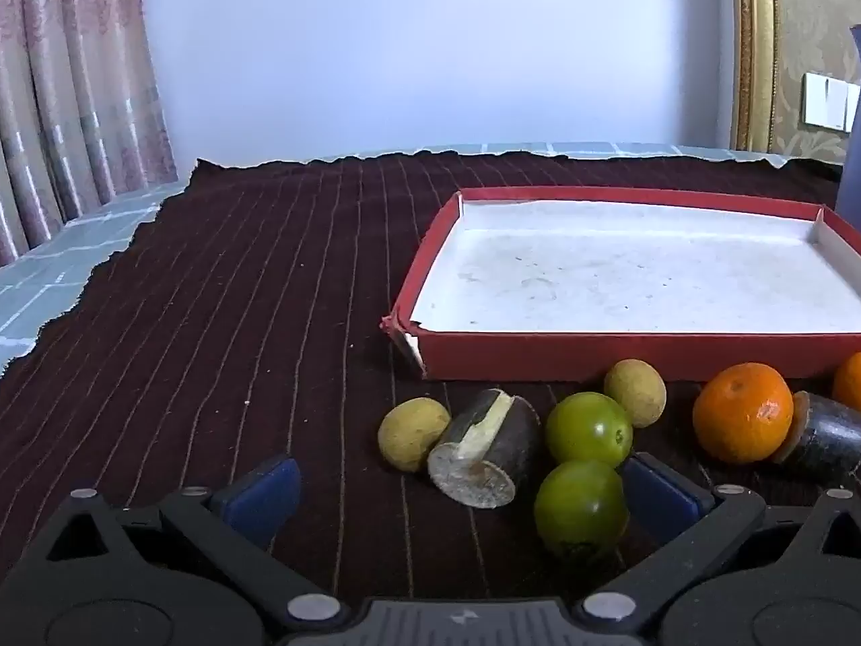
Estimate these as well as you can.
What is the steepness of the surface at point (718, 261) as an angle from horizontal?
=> Approx. 1 degree.
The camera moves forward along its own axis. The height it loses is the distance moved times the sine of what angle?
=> Approx. 33 degrees.
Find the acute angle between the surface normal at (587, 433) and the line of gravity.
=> Approx. 25 degrees.
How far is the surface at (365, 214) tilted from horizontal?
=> Approx. 0 degrees.
